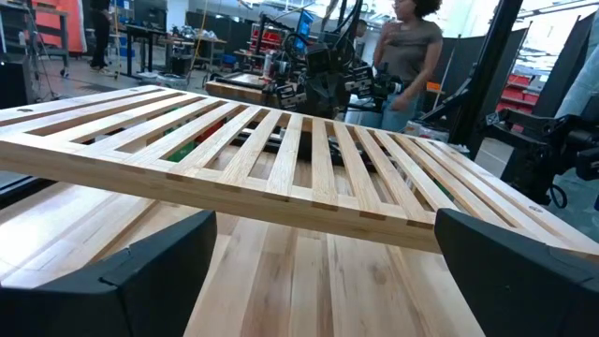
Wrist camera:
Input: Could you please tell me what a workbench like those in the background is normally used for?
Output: A workbench is normally used as a sturdy surface for building, repairing or assembling things.
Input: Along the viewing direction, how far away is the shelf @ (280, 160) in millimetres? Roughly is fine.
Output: About 217 millimetres
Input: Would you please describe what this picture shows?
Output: A slatted wooden rack is in front of a gripper's dark fingers above a wooden tabletop, with a person and robotic equipment in a busy workshop behind it.
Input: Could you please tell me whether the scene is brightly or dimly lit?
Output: Brightly lit.
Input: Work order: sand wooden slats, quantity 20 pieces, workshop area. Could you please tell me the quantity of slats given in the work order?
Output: The work order gives a quantity of 20 pieces.
